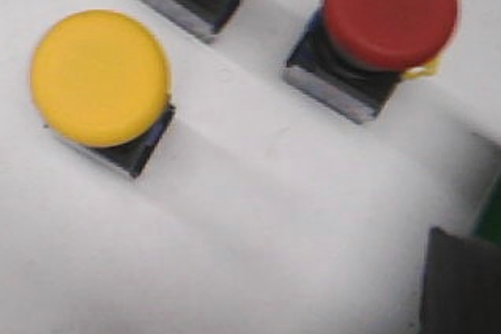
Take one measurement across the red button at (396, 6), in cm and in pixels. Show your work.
Physical span ≈ 3.8 cm
Edge pixels: (323, 6), (457, 6)
Apparent span = 457 − 323 = 134 px
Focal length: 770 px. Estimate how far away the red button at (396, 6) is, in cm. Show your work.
Depth = focal length × physical span / apparent span = 770 × 3.8 / 134 = 21.8 cm
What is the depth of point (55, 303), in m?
0.267
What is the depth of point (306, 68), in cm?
26.4
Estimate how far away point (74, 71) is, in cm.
20.9
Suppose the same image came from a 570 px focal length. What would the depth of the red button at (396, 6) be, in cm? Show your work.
Depth = focal length × physical span / apparent span = 570 × 3.8 / 134 = 16.2 cm
